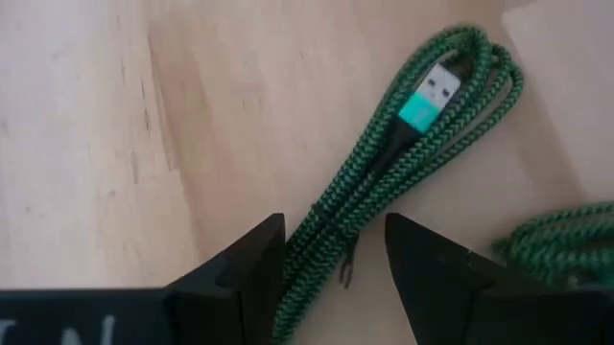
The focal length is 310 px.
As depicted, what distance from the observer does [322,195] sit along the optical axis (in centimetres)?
11.0

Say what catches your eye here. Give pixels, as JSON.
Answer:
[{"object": "folded green braided USB cable", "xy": [403, 152]}]

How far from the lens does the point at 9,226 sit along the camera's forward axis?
0.145 metres

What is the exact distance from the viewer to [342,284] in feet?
0.368

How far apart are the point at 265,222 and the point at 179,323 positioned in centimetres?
5.9

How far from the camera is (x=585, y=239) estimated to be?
91mm

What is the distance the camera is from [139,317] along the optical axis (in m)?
0.035

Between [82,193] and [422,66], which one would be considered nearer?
[422,66]

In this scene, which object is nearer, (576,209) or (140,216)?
(576,209)

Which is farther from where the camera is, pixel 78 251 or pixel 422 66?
pixel 78 251

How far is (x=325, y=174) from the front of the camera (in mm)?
119

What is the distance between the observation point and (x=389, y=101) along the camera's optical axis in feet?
0.346

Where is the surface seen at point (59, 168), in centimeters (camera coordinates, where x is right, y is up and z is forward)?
(-11.7, 0.3, 14.4)

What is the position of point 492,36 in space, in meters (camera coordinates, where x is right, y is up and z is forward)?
(0.068, 0.051, 0.114)

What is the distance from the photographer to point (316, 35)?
0.128 meters

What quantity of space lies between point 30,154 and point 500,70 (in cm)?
20.6

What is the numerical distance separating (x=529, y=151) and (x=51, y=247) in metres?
0.200
